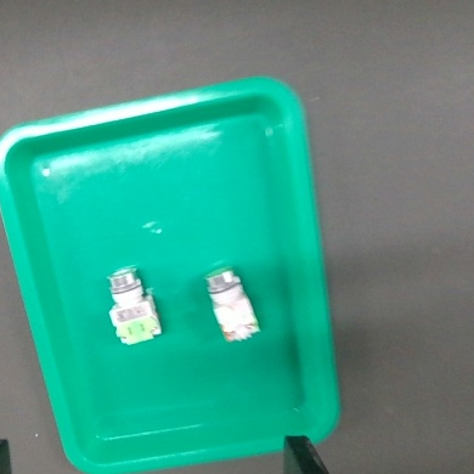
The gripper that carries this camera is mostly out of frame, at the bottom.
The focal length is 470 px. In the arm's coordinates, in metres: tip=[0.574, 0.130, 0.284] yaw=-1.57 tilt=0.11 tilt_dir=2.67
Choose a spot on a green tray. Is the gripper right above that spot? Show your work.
Green tray: at (184, 185)
Going straight down, the gripper lands at: (182, 301)
Error right in the image: about 0.003 m
Error up in the image: about 0.107 m
Image right, in the arm's axes = (cos(yaw), sin(yaw)) = (cos(-1.57), sin(-1.57)) = (0.001, -1.000)
Image up, in the arm's axes = (-sin(yaw), cos(yaw)) = (1.000, 0.001)
Move = error right * image right + error up * image up = 0.003 * (0.001, -1.000) + 0.107 * (1.000, 0.001) = (0.107, -0.003) m
Goal = tip + move = (0.574, 0.130) + (0.107, -0.003) = (0.681, 0.127) m
Distance to move = sqrt(0.107^2 + (-0.003)^2) = 0.107 m
Lined up (within 0.02 m)? 0.107 >= 0.02, so no
